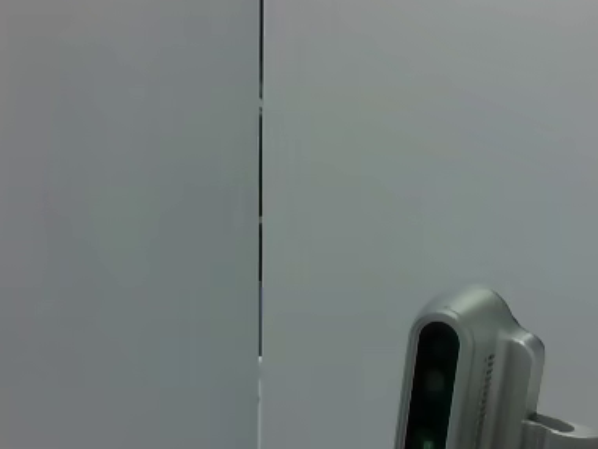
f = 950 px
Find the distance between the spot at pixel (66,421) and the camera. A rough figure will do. 23 inches
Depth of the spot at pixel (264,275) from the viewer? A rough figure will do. 34 inches
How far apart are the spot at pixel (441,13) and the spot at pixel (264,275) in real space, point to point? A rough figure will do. 11 inches
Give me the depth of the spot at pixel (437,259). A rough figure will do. 32 inches
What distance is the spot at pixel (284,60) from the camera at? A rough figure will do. 35 inches
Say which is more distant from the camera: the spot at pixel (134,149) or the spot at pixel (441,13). The spot at pixel (441,13)
